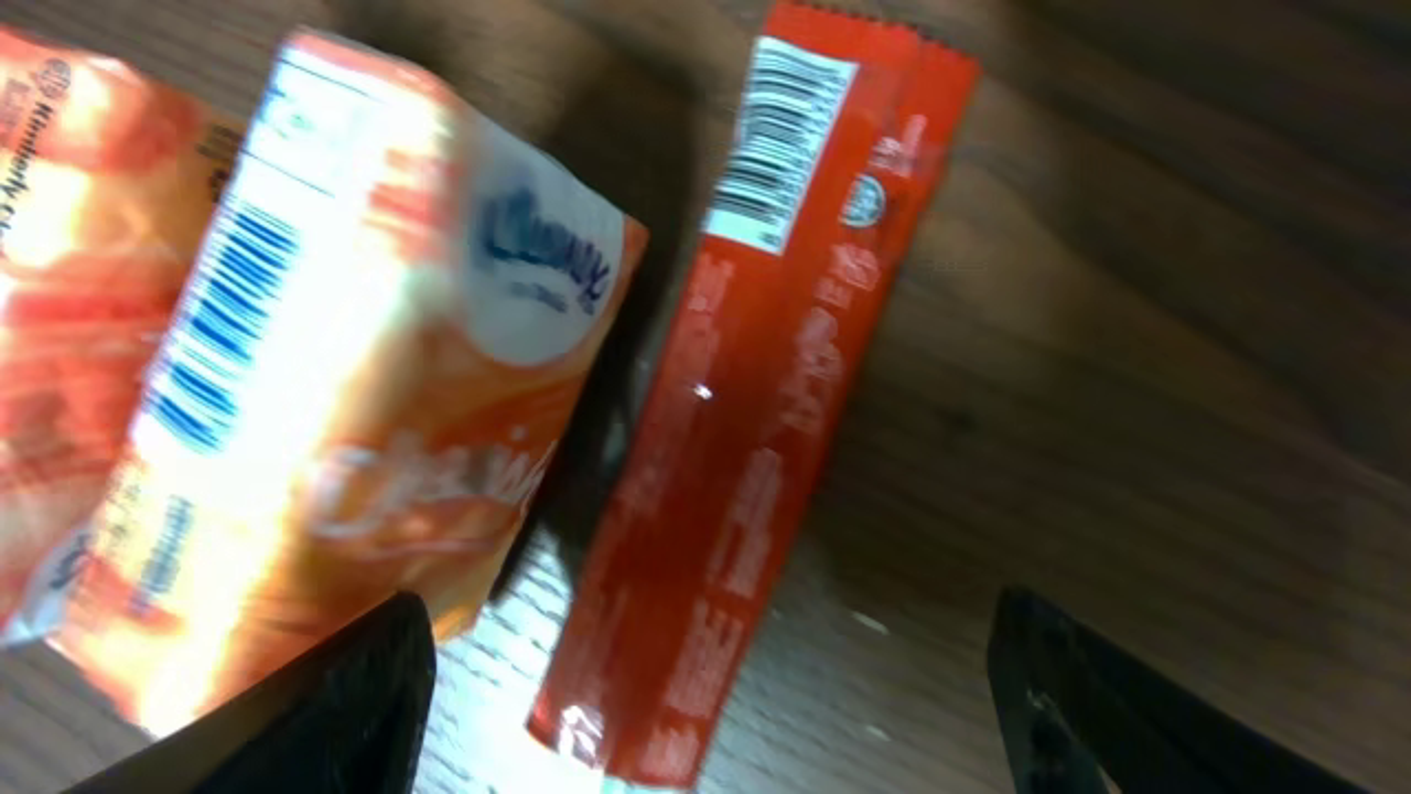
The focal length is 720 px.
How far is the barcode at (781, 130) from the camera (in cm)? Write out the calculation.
Physical size: about 3.2 cm
Endpoints: (746, 243), (807, 52)
Size in the image = sqrt((807 - 746)^2 + (243 - 52)^2) = 201 px
Distance from the camera = focal length * physical size / size in the image = 720 * 3.2 / 201 = 11.5 cm
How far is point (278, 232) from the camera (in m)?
0.073
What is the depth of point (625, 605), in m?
0.108
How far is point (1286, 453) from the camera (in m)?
0.105
